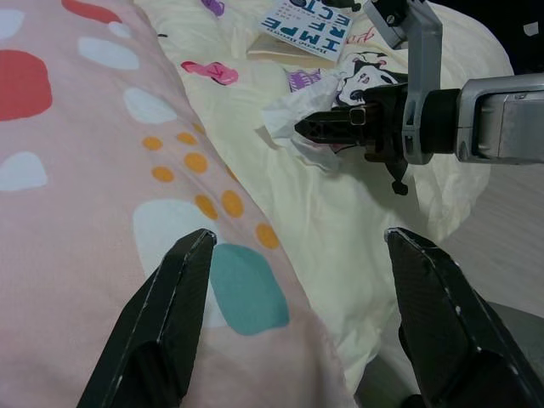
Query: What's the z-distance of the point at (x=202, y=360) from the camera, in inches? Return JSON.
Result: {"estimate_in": 6.1}
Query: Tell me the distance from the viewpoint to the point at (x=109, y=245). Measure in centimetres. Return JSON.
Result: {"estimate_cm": 16.2}
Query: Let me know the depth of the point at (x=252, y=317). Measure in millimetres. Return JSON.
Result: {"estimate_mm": 174}
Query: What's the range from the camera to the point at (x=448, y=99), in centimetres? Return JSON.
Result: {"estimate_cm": 24.3}
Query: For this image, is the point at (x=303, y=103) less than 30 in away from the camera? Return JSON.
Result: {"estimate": true}
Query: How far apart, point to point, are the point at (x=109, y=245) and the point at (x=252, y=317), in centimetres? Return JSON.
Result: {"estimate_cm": 7.7}
